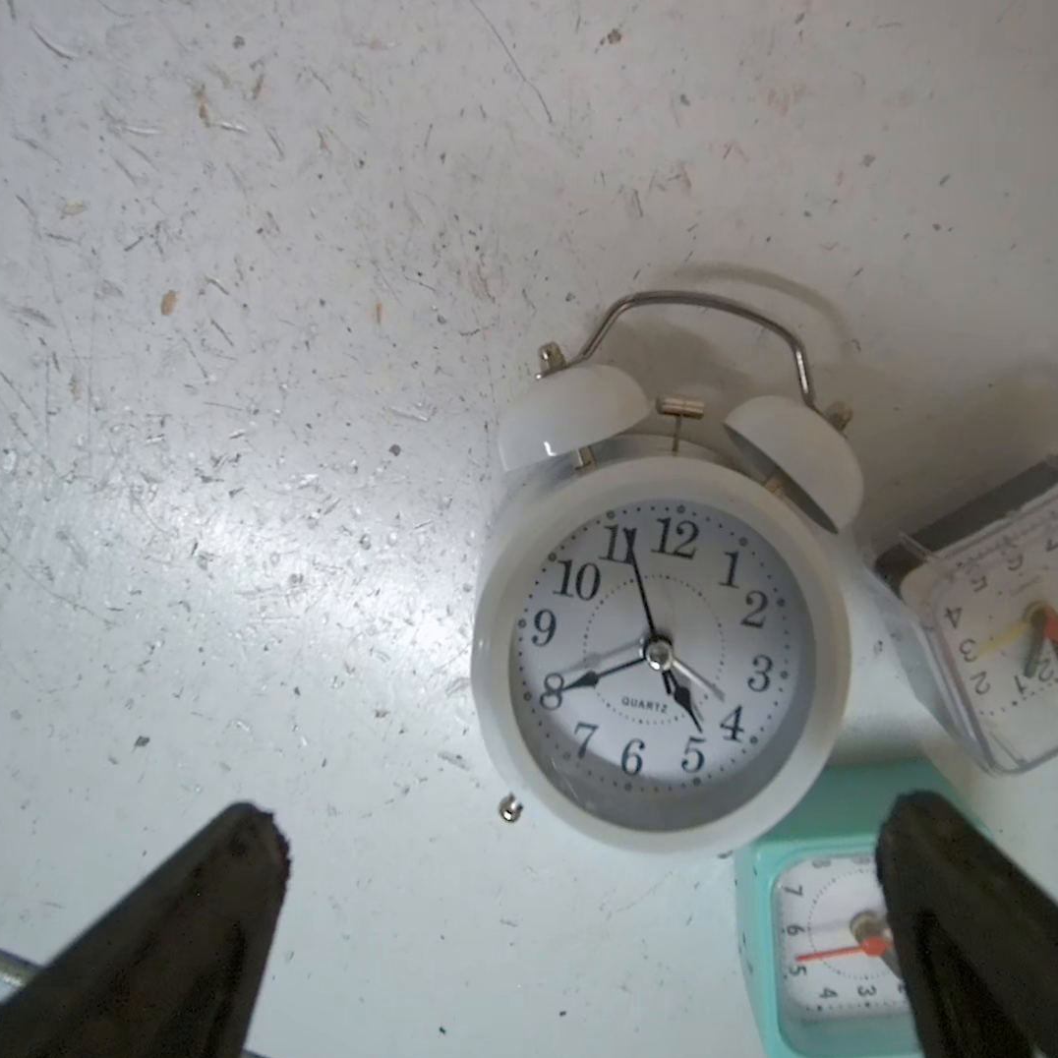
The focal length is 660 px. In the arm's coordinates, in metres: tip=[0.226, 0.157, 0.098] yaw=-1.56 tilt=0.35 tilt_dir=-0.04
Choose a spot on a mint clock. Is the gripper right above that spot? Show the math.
Mint clock: at (826, 993)
Where the gripper would land: (569, 681)
Error right in the image: about 0.068 m
Error up in the image: about -0.086 m
Image right, in the arm's axes = (cos(yaw), sin(yaw)) = (cos(-1.56), sin(-1.56)) = (0.011, -1.000)
Image up, in the arm's axes = (-sin(yaw), cos(yaw)) = (1.000, 0.011)
Move = error right * image right + error up * image up = 0.068 * (0.011, -1.000) + (-0.086) * (1.000, 0.011) = (-0.085, -0.069) m
New position = tip + move = (0.226, 0.157) + (-0.085, -0.069) = (0.141, 0.088) m
Distance to move = sqrt((-0.085)^2 + (-0.069)^2) = 0.109 m
Lined up (within 0.02 m)? 0.109 >= 0.02, so no
